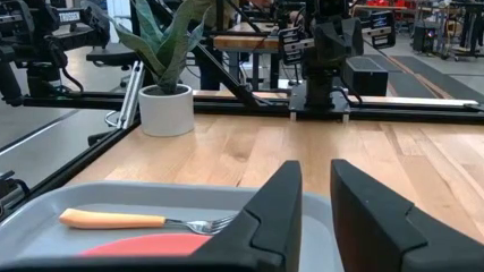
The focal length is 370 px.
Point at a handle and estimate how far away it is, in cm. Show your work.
Position in the image: (84, 220)
Opposite edges: (59, 217), (162, 225)
Size in the image = √((162 − 59)² + (225 − 217)²) = 103 px
True size ≈ 11.1 cm
Distance from the camera = focal length × true size / size in the image = 370 × 11.1 / 103 = 39.9 cm
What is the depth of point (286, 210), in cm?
7.2
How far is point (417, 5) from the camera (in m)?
4.94
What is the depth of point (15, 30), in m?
0.71
